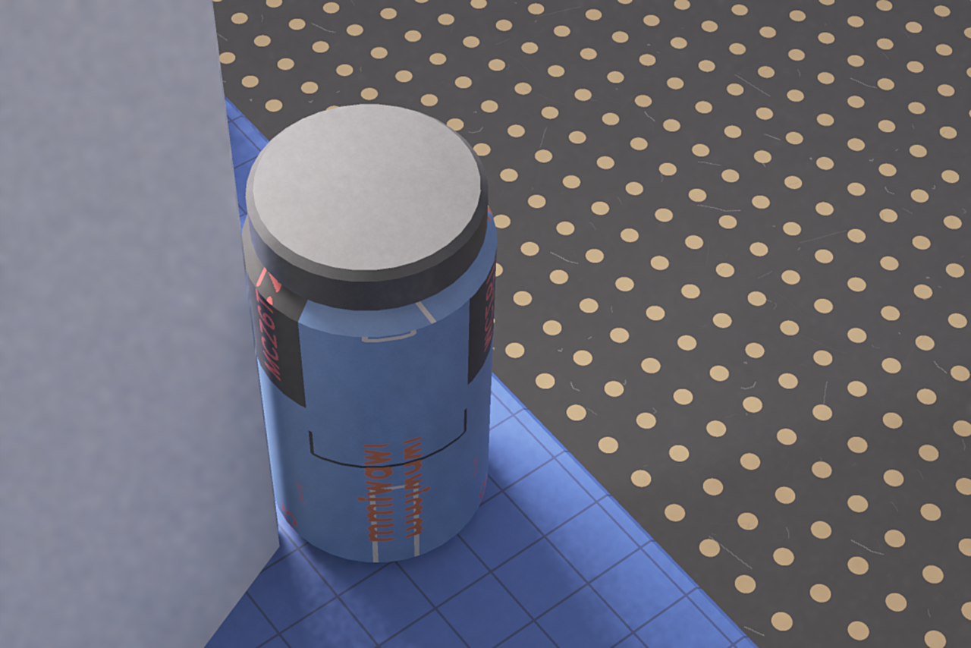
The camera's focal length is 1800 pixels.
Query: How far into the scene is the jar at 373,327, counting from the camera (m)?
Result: approx. 0.44 metres
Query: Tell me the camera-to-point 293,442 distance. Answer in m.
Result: approx. 0.49 metres
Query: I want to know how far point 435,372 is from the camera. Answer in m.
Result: approx. 0.46 metres
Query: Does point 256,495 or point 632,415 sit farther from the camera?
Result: point 632,415
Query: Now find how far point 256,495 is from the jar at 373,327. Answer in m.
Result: approx. 0.08 metres
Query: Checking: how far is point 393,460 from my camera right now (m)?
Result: approx. 0.49 metres
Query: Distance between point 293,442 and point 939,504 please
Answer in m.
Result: approx. 1.13 metres
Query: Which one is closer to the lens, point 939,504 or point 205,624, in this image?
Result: point 205,624
